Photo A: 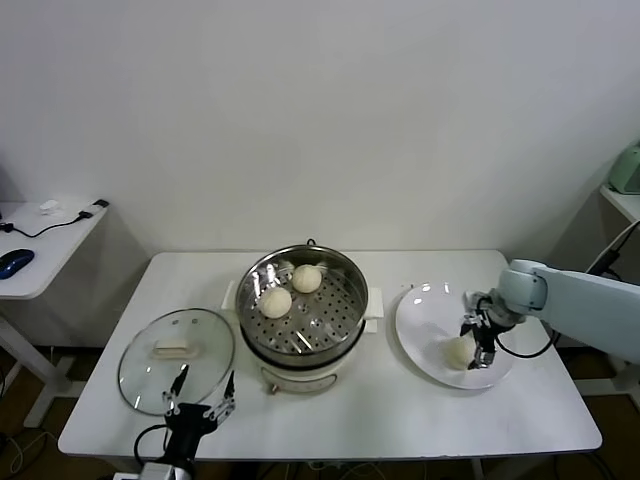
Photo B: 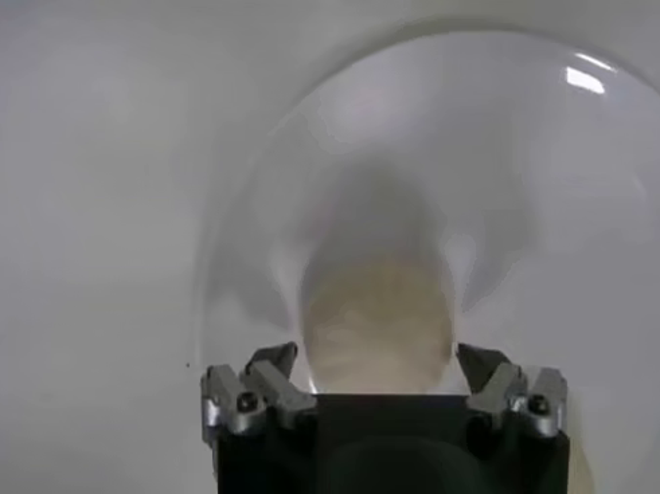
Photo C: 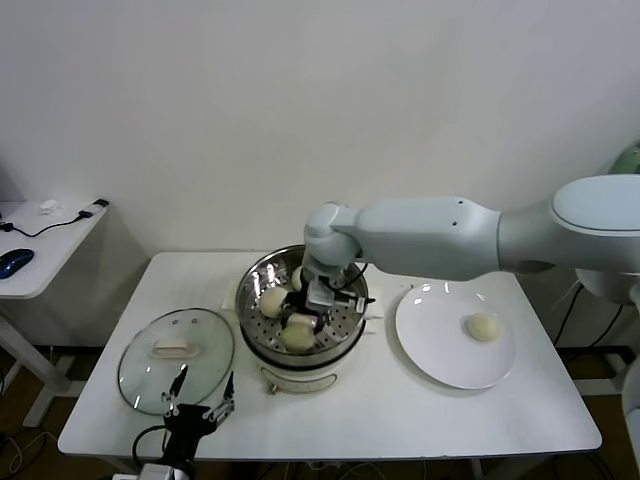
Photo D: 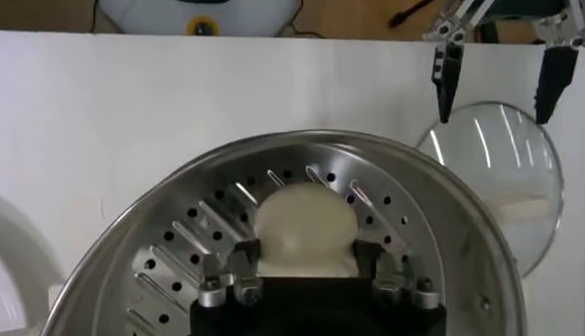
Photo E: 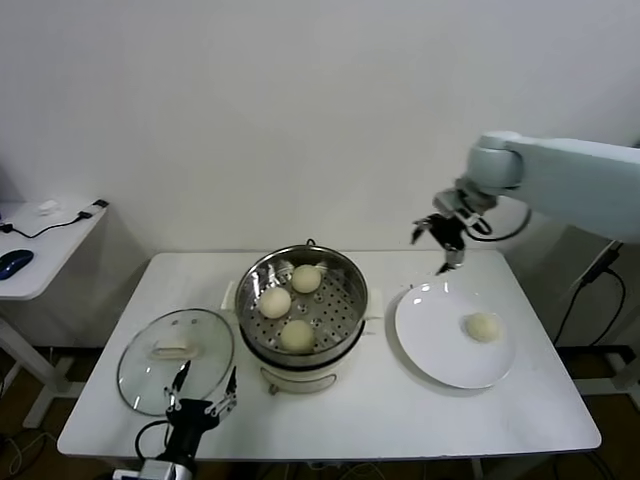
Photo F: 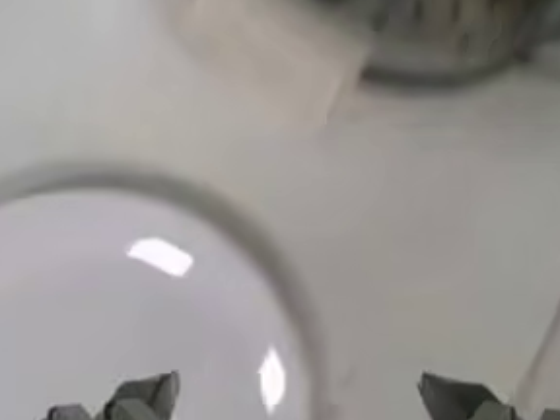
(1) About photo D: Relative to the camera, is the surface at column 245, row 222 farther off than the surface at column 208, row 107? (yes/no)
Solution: no
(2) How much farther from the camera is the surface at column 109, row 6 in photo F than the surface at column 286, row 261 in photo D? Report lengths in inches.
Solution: 9.7
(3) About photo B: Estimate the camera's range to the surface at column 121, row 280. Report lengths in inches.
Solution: 9.8
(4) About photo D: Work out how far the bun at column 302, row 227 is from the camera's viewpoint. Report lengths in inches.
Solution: 8.7
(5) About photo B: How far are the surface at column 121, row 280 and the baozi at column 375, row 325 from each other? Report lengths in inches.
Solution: 5.6
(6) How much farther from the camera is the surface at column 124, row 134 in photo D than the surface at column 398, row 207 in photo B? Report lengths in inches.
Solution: 3.9
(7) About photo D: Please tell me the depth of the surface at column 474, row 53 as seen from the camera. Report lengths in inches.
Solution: 17.8
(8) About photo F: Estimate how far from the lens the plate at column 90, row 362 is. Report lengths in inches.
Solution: 17.4
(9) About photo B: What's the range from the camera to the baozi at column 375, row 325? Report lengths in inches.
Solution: 9.6
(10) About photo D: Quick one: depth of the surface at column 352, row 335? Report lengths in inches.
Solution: 4.9
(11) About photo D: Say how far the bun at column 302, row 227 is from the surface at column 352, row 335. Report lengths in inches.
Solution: 4.0
